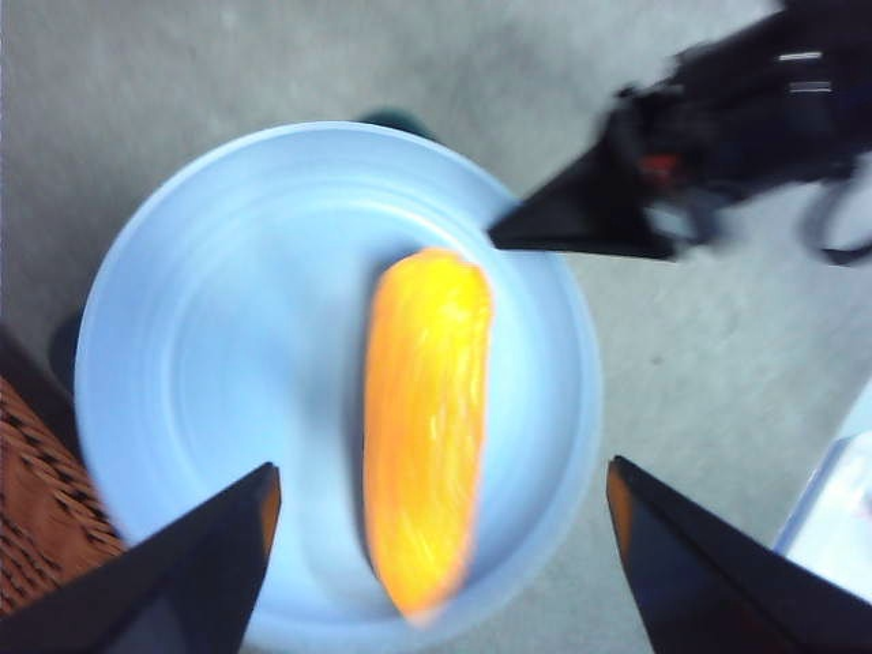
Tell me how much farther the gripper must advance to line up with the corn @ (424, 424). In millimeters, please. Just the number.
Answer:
92
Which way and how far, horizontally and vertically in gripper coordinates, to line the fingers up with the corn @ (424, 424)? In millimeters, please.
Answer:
left by 9 and down by 40
